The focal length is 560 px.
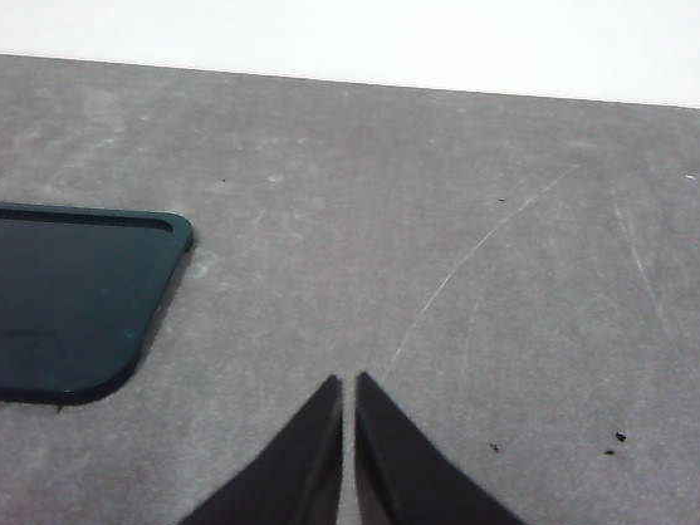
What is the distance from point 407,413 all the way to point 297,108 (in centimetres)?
41.0

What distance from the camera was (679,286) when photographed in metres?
0.38

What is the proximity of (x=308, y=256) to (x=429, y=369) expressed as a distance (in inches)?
4.67

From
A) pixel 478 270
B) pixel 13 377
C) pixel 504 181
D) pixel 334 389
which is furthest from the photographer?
pixel 504 181

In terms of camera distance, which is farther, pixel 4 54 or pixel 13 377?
pixel 4 54

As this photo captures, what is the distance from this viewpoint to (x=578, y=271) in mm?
381

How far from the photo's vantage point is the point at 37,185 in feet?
1.36

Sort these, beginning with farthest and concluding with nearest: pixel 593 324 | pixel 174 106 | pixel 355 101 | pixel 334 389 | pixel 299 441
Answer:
pixel 355 101, pixel 174 106, pixel 593 324, pixel 334 389, pixel 299 441

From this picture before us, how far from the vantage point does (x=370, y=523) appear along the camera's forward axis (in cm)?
10.3

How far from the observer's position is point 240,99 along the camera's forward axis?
23.69 inches

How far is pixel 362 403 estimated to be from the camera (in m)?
0.10

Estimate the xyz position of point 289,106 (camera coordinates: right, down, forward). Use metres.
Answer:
(-0.064, -0.166, 0.599)

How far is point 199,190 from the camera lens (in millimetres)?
431

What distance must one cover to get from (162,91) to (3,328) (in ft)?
1.26

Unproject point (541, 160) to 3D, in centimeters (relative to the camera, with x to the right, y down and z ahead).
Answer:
(17.9, -9.6, 53.4)

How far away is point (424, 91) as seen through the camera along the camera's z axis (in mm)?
677

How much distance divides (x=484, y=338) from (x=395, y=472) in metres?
0.25

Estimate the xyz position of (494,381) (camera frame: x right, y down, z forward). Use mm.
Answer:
(74, 61, 291)

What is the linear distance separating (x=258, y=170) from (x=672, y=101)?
1.719ft

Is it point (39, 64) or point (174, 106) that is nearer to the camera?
point (174, 106)

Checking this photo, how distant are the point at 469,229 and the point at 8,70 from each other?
0.53 meters

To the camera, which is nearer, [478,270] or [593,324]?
[593,324]

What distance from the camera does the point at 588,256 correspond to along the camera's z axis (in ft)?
1.31
